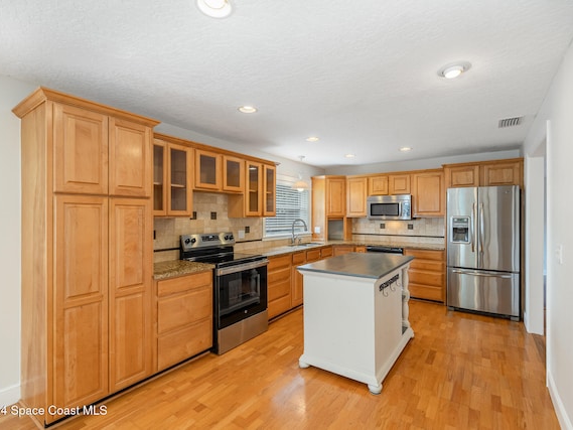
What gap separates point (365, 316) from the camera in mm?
2414

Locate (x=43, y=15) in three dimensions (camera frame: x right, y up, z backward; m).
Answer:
(-1.23, 1.01, -1.53)

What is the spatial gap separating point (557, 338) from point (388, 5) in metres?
2.50

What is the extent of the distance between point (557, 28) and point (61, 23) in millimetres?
2676

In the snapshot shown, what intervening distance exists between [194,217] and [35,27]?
221 centimetres

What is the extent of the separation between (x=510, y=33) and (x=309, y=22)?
1.14 m

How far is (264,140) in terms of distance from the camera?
3987 mm

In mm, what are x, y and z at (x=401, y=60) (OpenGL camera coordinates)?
(758, 1015, -1931)

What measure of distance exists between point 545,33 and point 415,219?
385 cm

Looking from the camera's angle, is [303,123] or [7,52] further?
[303,123]

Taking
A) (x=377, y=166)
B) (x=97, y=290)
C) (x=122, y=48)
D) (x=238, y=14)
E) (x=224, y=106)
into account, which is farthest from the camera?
(x=377, y=166)

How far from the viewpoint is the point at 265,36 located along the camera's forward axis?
66.4 inches

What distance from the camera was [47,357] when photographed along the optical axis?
6.43ft

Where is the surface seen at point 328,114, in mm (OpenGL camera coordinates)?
(426, 1007, -2945)

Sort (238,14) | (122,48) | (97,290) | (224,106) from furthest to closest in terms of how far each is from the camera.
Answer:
(224,106), (97,290), (122,48), (238,14)

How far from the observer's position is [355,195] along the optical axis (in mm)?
5600

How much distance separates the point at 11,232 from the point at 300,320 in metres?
3.07

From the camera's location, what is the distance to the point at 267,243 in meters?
4.64

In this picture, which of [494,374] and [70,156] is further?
[494,374]

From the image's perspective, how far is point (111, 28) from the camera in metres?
1.62

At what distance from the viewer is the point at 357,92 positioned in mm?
2422

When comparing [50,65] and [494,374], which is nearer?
[50,65]

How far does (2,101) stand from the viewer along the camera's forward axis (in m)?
2.20
